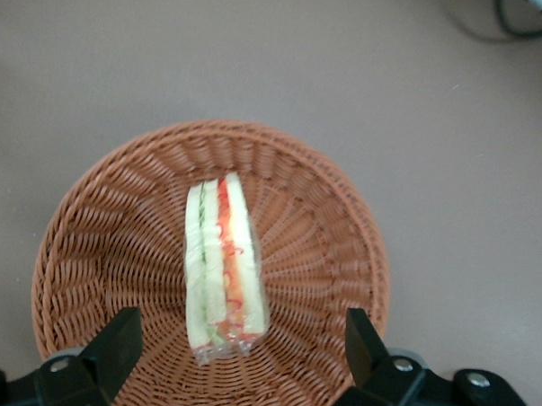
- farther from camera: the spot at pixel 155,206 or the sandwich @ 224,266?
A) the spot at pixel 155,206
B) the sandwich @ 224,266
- A
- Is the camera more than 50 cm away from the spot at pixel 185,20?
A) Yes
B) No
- B
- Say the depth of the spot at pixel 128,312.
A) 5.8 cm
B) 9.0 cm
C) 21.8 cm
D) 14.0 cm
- D
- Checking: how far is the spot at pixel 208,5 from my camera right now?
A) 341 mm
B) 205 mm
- A
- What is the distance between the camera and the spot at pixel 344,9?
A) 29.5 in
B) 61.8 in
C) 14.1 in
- C
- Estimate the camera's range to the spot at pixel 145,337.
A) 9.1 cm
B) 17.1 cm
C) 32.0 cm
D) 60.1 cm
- C
